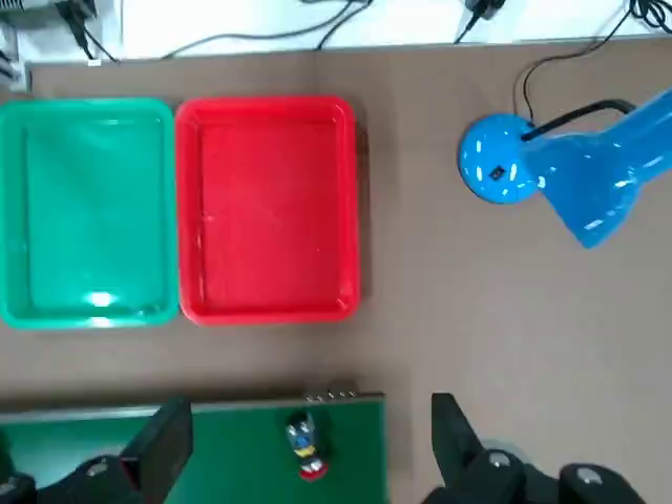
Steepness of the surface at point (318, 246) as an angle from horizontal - 1 degree
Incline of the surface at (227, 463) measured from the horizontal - 1 degree
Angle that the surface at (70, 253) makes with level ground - 0 degrees
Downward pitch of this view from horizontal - 88 degrees
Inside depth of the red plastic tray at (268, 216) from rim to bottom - 3 cm
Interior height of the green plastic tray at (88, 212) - 3 cm
